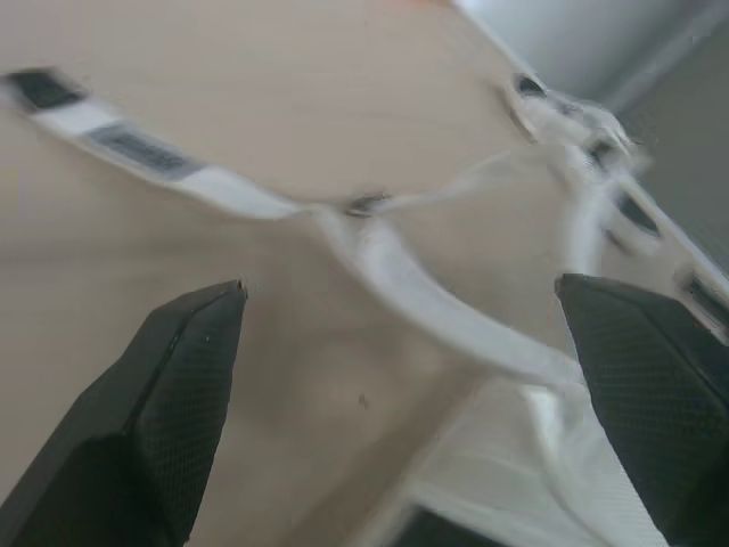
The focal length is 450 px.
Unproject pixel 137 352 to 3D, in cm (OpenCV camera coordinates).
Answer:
(-3.5, 1.2, 6.8)

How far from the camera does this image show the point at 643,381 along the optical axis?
0.073 metres

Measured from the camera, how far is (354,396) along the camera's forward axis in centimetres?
14.2

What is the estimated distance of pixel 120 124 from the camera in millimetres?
193

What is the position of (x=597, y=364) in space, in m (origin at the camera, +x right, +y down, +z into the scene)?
(0.045, 0.017, 0.088)

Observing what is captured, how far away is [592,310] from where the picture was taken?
3.56 inches

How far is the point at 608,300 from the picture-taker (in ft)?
0.277

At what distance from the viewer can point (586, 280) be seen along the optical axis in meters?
0.095

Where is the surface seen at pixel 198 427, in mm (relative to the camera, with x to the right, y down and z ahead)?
(-28, 25, 74)

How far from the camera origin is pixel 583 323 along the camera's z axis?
0.307 ft

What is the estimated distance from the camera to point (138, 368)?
0.064 meters

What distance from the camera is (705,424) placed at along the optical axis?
0.061 meters

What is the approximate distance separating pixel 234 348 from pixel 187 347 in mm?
26

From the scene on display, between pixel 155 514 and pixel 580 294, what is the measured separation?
0.087 meters
